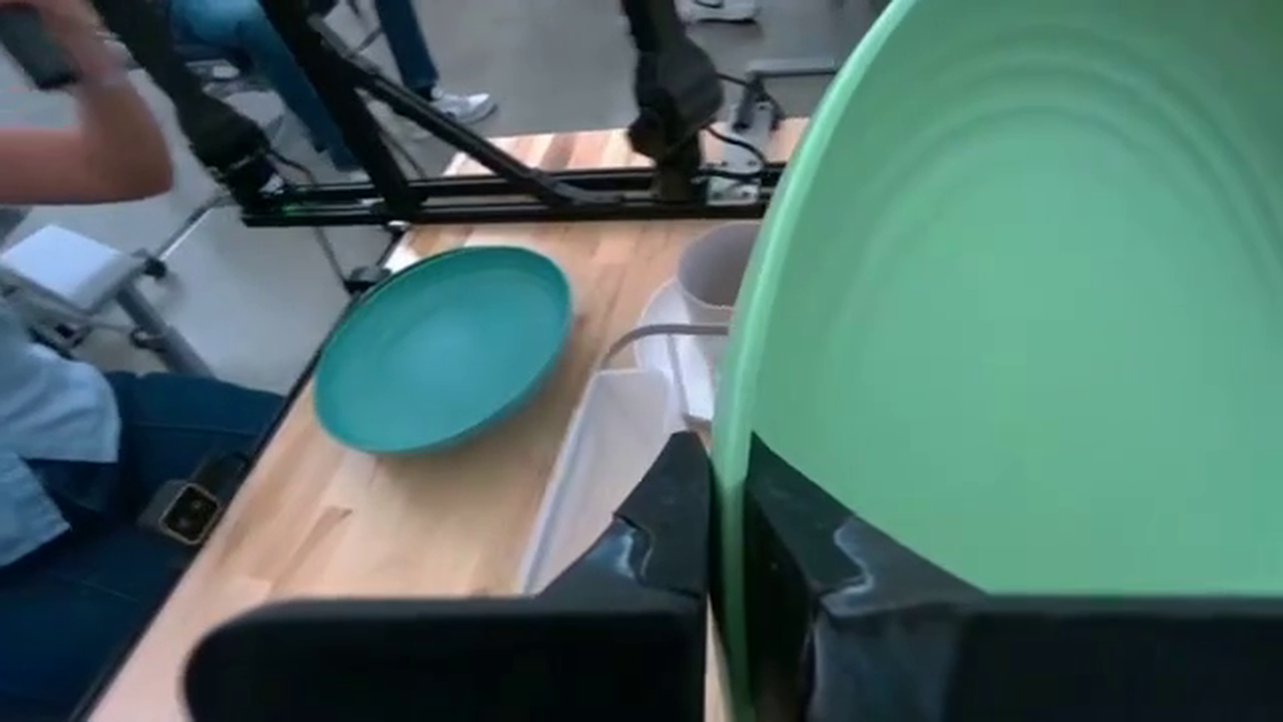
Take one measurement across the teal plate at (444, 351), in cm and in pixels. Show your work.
Actual size ≈ 25.2 cm
Edges: (318, 412), (567, 288)
Size in pixels = √((567 - 318)² + (412 - 288)²) = 278 px
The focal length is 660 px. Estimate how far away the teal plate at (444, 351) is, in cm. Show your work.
Depth = focal length × actual size / size in pixels = 660 × 25.2 / 278 = 59.8 cm
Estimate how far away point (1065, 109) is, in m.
0.147
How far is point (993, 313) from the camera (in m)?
0.147
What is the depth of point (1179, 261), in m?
0.160
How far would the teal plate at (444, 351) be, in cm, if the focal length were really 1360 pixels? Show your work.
Depth = focal length × actual size / size in pixels = 1360 × 25.2 / 278 = 123.3 cm
